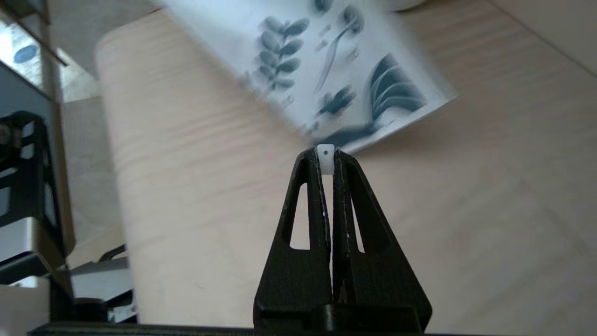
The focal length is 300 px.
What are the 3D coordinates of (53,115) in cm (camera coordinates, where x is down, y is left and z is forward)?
(-27.1, 124.7, 149.5)

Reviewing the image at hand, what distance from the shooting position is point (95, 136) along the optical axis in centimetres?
144.2

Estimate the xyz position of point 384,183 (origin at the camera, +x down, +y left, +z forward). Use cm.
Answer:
(0.8, -5.0, 18.1)

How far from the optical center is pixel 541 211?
15.9 cm

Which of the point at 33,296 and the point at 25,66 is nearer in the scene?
the point at 33,296

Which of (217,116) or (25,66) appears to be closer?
(217,116)

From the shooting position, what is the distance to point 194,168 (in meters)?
0.211

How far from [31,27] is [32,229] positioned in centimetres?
211.5

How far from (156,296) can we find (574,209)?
231 mm

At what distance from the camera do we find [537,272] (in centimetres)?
14.7

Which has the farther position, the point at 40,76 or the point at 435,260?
the point at 40,76

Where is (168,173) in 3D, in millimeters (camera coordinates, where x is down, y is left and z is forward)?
(3, 94, 213)

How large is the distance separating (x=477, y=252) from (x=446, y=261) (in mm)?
16

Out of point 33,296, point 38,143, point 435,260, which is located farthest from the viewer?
point 38,143

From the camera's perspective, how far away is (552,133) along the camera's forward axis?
179 mm

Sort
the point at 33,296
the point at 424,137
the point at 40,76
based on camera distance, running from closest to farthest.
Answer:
the point at 424,137 < the point at 33,296 < the point at 40,76

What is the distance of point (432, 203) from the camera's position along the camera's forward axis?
17.0 centimetres

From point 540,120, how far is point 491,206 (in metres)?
0.069

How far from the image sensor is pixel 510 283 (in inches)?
5.78

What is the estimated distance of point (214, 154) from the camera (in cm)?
21.5

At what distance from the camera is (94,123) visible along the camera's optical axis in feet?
4.869

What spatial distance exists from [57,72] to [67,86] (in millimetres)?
175

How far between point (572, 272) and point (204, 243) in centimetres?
19.2
